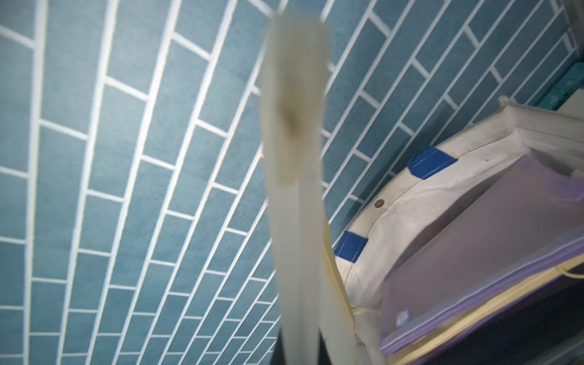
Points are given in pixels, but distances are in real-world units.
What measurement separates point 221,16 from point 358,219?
263mm

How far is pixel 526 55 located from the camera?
298mm

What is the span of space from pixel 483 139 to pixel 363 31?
6.40 inches

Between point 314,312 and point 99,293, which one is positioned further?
point 99,293

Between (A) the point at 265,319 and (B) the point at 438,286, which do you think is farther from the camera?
(A) the point at 265,319

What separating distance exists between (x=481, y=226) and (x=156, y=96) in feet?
1.217

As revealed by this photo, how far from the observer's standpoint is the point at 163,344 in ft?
1.364

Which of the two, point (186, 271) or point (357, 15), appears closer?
point (357, 15)

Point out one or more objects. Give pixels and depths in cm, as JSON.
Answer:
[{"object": "purple folder", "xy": [473, 253], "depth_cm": 21.4}]

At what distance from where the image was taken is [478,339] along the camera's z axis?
0.180m

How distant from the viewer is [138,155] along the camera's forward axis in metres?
0.234

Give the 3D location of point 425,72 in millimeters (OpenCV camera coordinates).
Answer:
(175, -143, 272)

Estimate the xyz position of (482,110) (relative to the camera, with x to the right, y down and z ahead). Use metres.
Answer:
(0.299, -0.115, 0.325)

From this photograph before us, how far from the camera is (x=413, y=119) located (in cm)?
30.3

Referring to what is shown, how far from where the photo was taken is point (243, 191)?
11.41 inches

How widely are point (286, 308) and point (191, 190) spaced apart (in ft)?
0.759

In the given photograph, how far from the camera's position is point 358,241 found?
290 mm

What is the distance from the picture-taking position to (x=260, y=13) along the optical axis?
201 mm
